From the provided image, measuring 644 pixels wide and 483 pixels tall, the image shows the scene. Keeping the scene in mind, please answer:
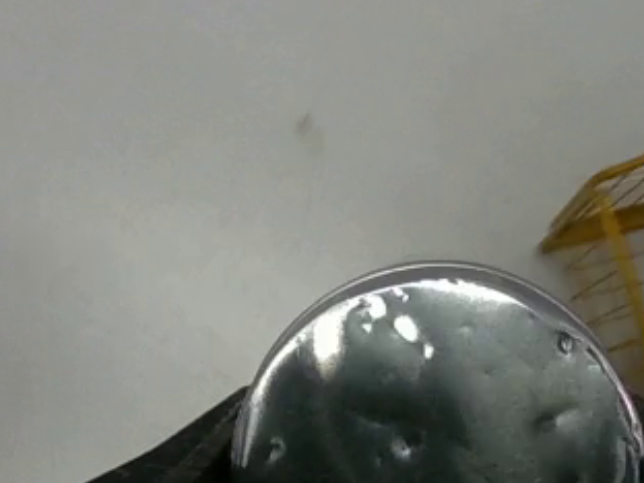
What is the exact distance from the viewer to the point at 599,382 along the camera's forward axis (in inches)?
4.08

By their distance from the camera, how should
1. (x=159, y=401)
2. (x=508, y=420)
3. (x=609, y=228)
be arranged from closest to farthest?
(x=508, y=420) → (x=609, y=228) → (x=159, y=401)

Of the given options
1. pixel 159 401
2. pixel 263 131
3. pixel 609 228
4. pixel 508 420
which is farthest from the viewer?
pixel 263 131

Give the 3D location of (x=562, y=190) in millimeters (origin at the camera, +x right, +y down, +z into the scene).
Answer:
(123, -26, 409)

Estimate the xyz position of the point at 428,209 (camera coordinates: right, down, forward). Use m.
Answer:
(0.054, -0.016, 0.409)

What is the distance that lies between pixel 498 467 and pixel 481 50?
356 mm

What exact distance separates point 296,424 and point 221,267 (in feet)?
0.989

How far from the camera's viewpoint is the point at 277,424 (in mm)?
109

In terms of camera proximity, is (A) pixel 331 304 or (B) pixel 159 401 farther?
(B) pixel 159 401

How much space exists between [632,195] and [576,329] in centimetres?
30.9

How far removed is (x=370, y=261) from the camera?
403mm

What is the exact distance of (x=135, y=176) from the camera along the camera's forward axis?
419mm

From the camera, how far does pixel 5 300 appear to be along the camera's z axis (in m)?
0.407

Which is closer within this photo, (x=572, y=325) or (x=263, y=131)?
(x=572, y=325)

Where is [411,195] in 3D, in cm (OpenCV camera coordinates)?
(4.6, -2.3, 41.1)

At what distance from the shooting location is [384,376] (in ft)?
0.351

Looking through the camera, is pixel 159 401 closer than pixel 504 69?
Yes

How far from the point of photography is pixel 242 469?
10.9cm

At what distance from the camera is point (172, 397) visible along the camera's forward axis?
1.287 feet

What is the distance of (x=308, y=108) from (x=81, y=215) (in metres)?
0.123

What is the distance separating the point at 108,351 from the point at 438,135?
7.62 inches

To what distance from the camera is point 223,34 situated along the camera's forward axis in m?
0.436
